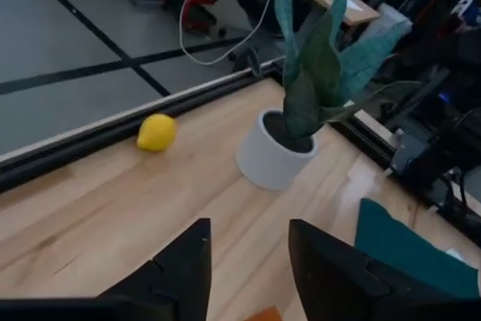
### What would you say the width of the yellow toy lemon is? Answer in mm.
45 millimeters.

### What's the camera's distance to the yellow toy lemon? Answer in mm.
392 millimeters.

